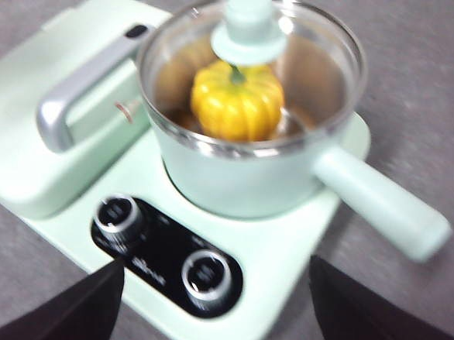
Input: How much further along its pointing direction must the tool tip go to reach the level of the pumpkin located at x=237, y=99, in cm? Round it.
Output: 19 cm
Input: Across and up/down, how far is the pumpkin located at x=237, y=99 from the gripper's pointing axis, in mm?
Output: 17 mm to the right; 34 mm up
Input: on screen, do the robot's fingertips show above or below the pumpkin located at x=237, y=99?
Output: below
